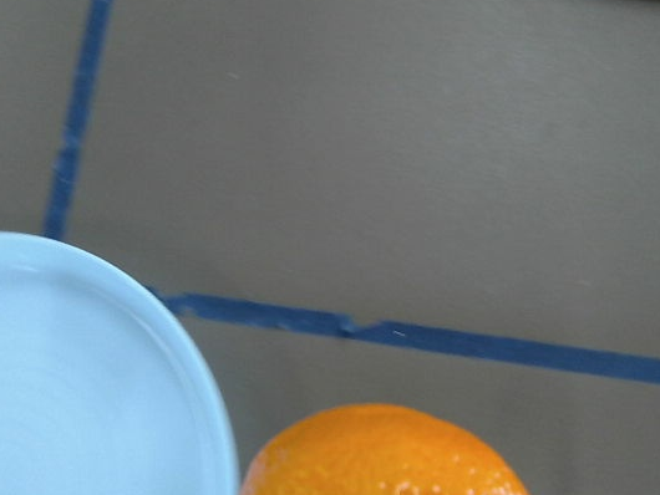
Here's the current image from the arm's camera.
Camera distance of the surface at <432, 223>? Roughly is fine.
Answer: 25 centimeters
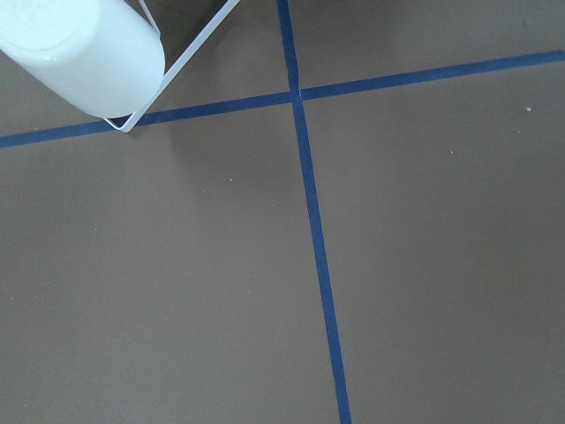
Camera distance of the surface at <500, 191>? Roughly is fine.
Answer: 35 centimeters
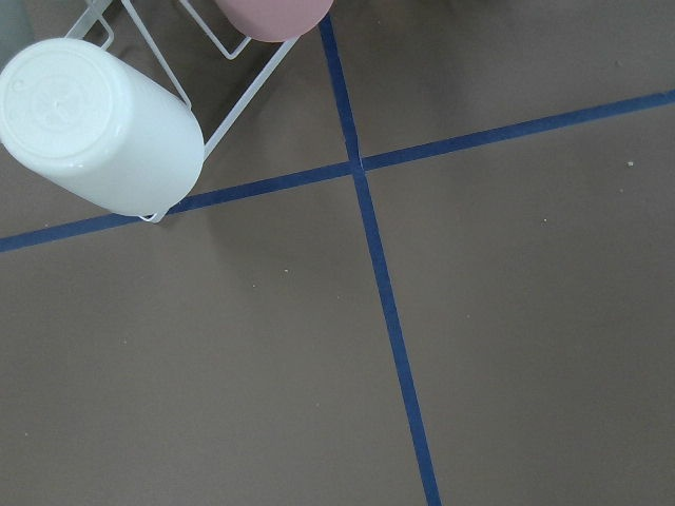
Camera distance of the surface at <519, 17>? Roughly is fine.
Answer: 36 centimeters
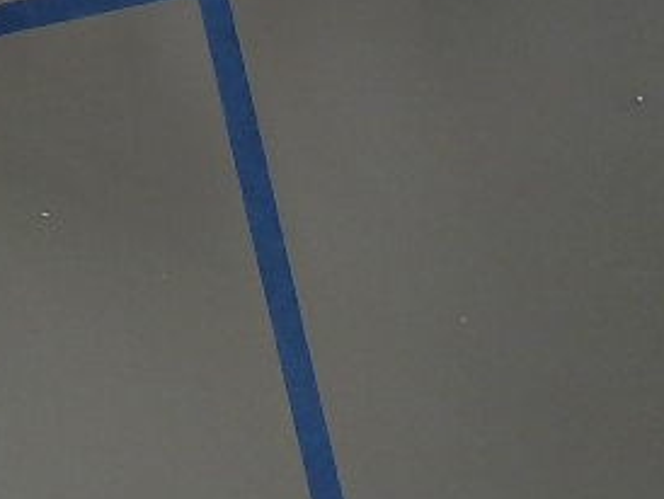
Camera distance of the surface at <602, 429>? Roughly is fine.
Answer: 38 centimeters
